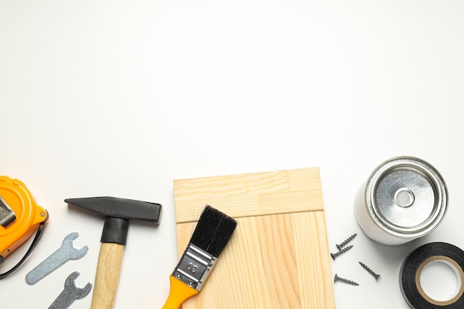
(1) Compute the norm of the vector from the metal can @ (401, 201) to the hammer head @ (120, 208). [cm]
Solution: Somewhere around 27.7 cm.
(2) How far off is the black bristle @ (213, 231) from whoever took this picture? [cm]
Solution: Somewhere near 75.3 cm.
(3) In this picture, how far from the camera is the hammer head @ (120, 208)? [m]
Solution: It's 0.772 m away.
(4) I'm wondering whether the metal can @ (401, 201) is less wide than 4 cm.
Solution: no
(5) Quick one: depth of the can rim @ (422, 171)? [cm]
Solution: About 73.8 cm.
